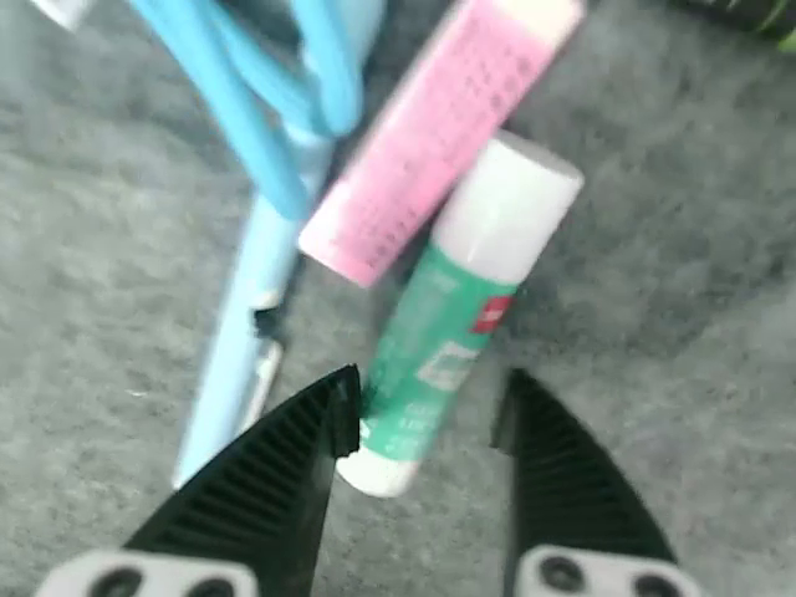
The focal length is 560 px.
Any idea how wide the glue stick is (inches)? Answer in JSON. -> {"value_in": 0.9}
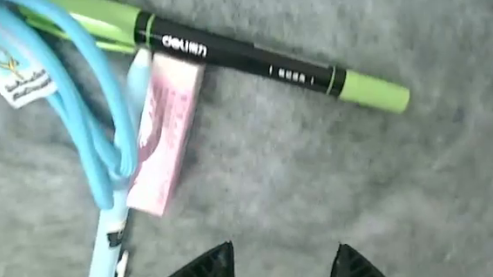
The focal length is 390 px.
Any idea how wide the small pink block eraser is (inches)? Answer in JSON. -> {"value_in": 0.7}
